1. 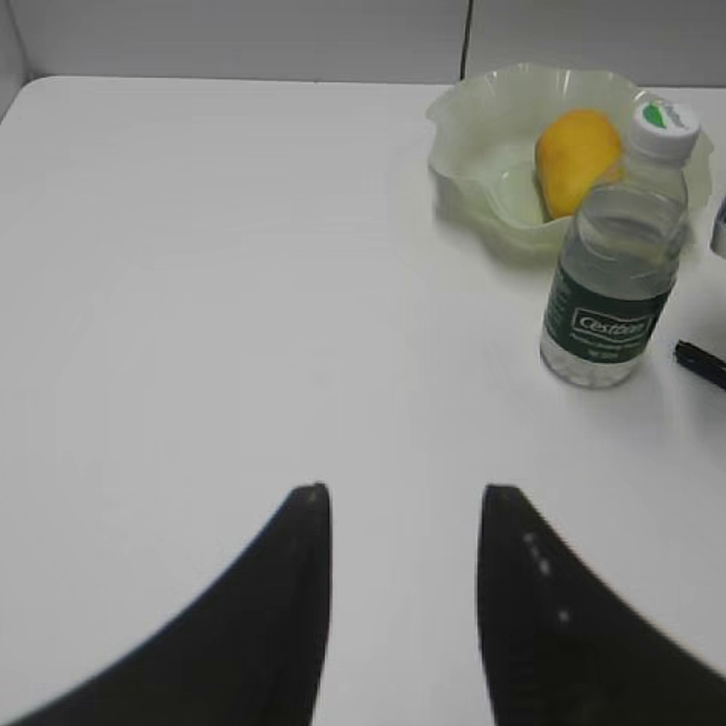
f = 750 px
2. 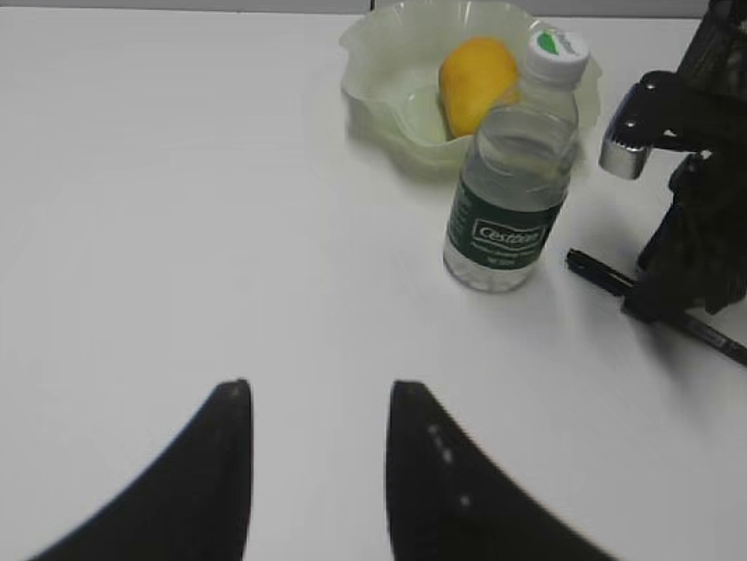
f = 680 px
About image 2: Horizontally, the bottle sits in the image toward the right.
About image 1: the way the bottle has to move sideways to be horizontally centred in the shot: left.
